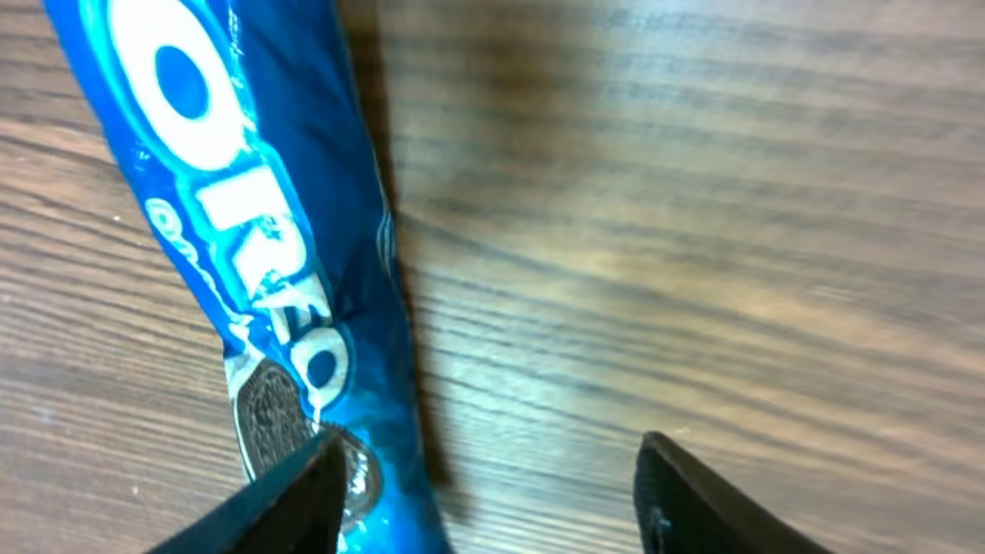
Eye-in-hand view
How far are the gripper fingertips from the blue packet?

0.080 m

